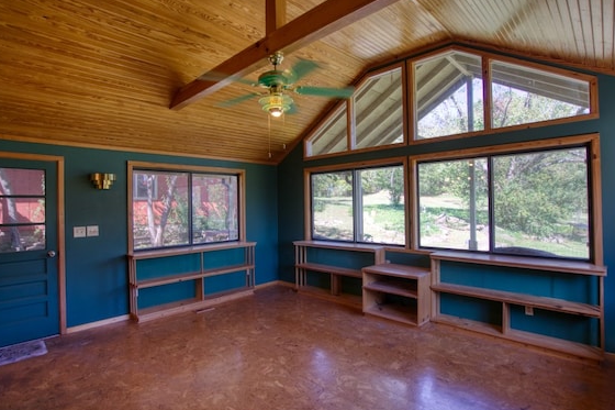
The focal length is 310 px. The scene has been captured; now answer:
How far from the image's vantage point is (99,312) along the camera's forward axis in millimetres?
4168

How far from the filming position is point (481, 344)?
3513mm

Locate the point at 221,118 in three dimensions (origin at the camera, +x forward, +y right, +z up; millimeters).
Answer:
(4552, -1270, 1273)

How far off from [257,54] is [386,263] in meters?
3.48

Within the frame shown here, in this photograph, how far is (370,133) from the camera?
16.5 ft

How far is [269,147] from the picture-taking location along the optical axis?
5.81 meters

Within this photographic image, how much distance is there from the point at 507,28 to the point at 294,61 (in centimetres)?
226

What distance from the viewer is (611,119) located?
3167 millimetres

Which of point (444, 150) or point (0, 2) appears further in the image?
point (444, 150)

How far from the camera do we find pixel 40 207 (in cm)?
376

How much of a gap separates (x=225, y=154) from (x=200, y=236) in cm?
150

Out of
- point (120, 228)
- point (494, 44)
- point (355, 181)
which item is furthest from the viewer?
point (355, 181)

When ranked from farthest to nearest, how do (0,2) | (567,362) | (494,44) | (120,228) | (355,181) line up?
(355,181) → (120,228) → (494,44) → (567,362) → (0,2)

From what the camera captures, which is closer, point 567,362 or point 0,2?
point 0,2

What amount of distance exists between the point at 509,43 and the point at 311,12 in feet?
8.57

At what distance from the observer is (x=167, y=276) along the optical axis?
15.6ft

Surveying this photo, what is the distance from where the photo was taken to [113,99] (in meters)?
3.54

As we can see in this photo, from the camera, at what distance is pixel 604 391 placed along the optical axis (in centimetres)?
264

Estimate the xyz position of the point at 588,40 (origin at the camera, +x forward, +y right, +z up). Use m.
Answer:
(2.75, 2.42, 1.43)

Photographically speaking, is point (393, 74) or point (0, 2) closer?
point (0, 2)

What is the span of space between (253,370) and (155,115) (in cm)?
328

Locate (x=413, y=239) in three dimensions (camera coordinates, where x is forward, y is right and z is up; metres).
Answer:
(4.55, 1.52, -0.49)

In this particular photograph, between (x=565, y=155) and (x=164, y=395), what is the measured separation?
465 cm
